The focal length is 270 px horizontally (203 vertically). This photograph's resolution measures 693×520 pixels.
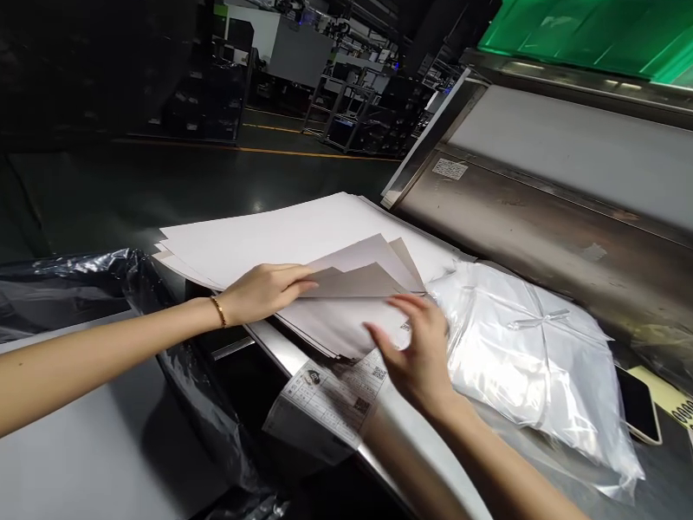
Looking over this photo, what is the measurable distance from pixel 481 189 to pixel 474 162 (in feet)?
0.25

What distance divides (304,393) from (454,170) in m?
0.64

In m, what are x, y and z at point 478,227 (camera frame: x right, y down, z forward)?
(0.304, -0.101, 0.674)

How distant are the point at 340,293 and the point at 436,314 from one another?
97 millimetres

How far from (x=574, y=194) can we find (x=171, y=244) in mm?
706

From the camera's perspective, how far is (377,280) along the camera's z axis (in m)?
0.30

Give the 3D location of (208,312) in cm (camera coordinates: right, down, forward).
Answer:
(-11.6, 5.9, 22.0)

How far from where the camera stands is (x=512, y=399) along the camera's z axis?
1.134 ft

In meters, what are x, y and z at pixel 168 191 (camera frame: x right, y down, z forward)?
(-1.216, -0.616, 1.722)

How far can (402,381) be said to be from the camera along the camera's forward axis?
240 millimetres

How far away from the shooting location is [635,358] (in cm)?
57.1

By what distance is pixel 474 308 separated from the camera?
0.43 meters

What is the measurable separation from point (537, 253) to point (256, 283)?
2.057 ft

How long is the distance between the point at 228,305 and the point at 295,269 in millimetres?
72

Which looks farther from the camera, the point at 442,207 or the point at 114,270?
the point at 442,207

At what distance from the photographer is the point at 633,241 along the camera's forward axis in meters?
0.55

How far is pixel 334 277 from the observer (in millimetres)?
276

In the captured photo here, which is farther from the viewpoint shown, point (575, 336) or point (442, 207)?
point (442, 207)

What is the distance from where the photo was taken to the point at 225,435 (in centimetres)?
34.5

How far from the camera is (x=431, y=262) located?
571 millimetres
